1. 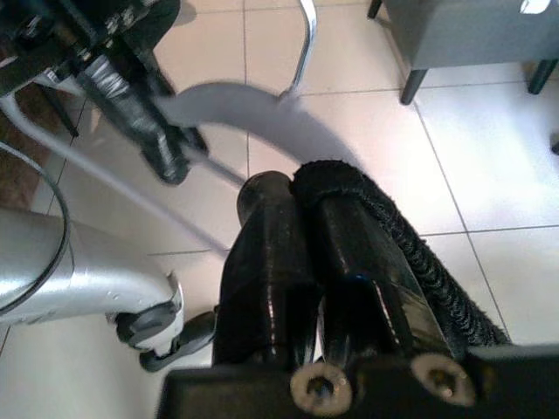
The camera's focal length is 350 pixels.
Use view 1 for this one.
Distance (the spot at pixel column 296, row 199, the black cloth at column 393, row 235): 2.3 cm
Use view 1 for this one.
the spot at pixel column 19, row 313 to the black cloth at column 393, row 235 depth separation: 18.9 cm
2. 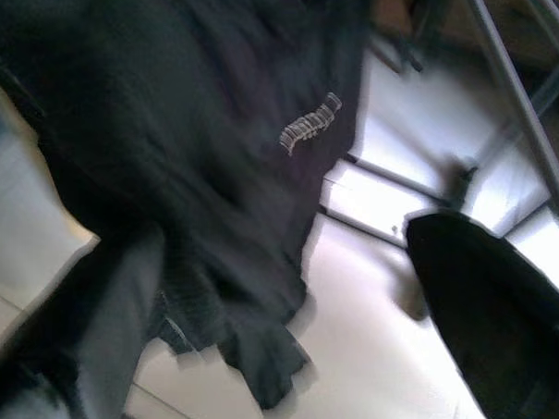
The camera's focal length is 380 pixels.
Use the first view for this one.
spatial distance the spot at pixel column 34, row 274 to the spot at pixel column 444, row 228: 88.5 cm
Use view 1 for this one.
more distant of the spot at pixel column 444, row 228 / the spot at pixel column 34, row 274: the spot at pixel column 444, row 228
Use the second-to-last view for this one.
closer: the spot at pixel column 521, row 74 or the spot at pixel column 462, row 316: the spot at pixel column 462, row 316
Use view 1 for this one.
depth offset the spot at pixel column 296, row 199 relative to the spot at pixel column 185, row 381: 2.2 cm
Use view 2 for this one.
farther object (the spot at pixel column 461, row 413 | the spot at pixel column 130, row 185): the spot at pixel column 461, row 413
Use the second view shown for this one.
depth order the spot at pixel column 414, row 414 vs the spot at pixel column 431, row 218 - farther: the spot at pixel column 414, row 414
